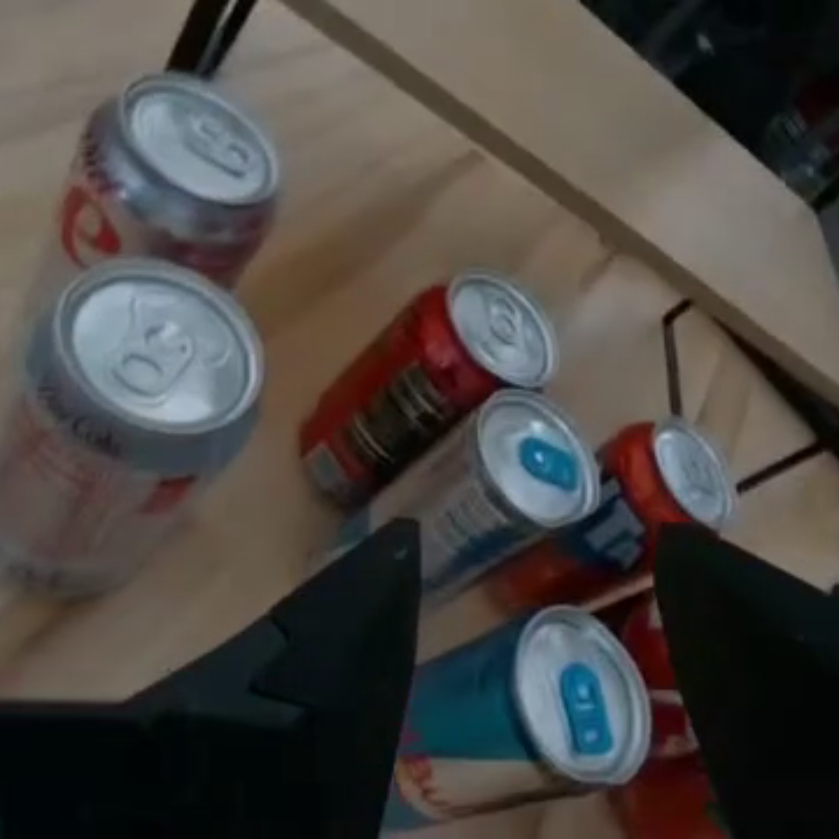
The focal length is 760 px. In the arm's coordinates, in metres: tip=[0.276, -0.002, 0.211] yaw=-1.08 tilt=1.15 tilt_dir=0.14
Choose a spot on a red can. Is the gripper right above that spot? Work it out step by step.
Red can: pixel (464, 346)
Spot straight below the gripper: (96, 818)
Error right in the image ≈ 0.050 m
Error up in the image ≈ 0.143 m
Image right, in the arm's axes = (cos(yaw), sin(yaw)) = (cos(-1.08), sin(-1.08)) = (0.471, -0.882)
Image up, in the arm's axes = (-sin(yaw), cos(yaw)) = (0.882, 0.471)
Move = error right × image right + error up × image up = 0.050 × (0.471, -0.882) + 0.143 × (0.882, 0.471) = (0.150, 0.023) m
New position = tip + move = (0.276, -0.002) + (0.150, 0.023) = (0.426, 0.021) m
Length of the move = √(0.150² + 0.023²) = 0.152 m
Lined up (within 0.02 m)? 0.152 ≥ 0.02, so no
